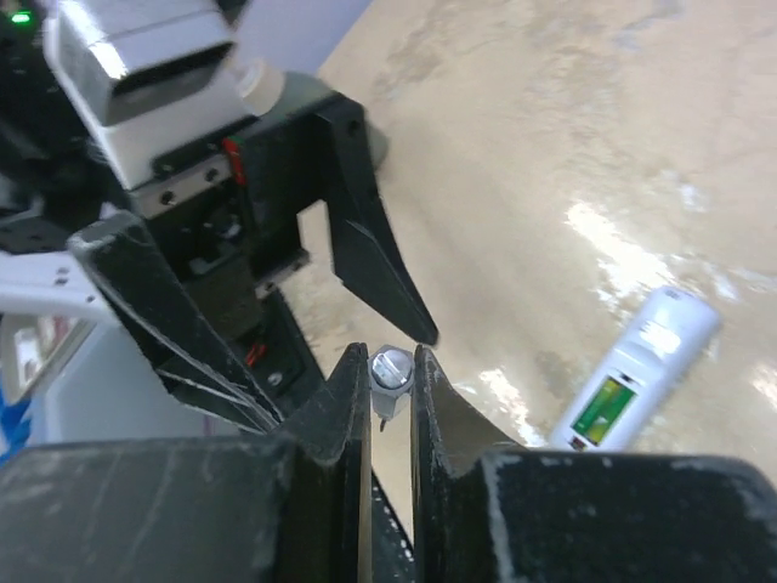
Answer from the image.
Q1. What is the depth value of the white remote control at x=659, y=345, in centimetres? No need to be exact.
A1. That's 31cm.

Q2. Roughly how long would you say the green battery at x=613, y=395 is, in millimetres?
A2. Roughly 44mm.

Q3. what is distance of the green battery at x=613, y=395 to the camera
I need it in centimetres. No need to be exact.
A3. That's 32cm.

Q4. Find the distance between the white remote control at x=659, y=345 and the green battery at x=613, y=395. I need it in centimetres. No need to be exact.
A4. I'd say 4cm.

